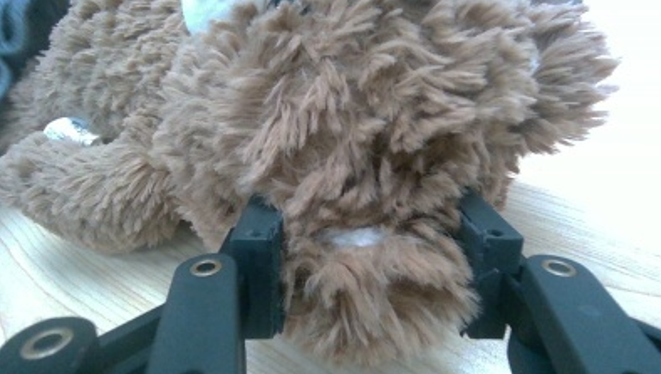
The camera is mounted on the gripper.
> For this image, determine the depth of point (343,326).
0.075 m
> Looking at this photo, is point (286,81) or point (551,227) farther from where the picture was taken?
point (551,227)
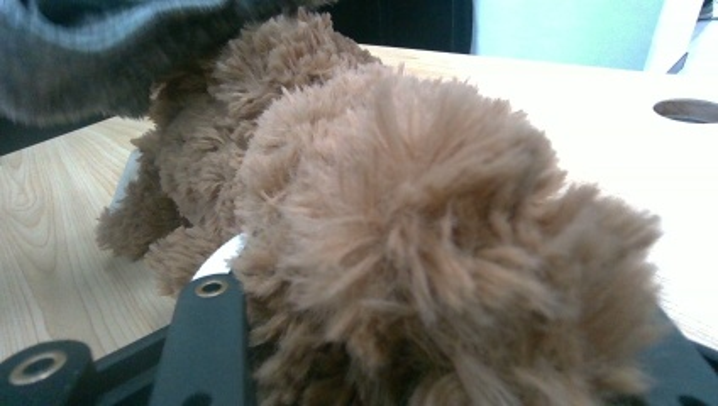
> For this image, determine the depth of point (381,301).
0.062 m
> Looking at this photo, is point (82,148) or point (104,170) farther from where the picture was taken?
point (82,148)
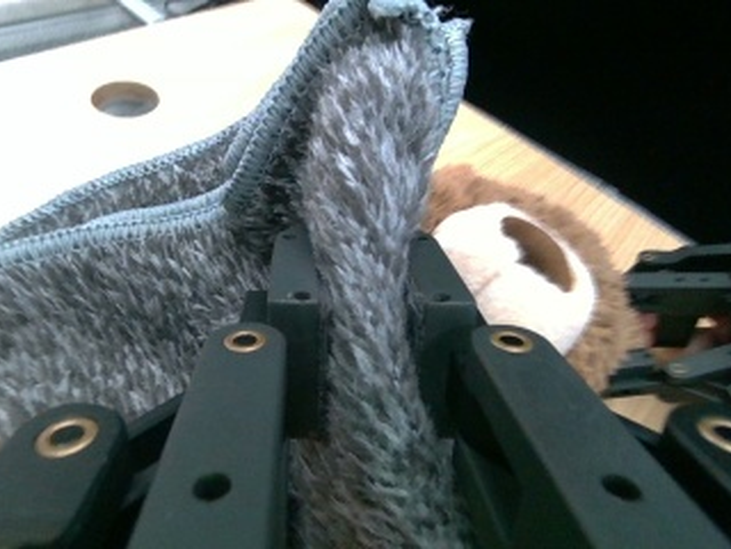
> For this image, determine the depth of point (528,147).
0.445 m
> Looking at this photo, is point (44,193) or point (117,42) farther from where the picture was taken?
point (117,42)
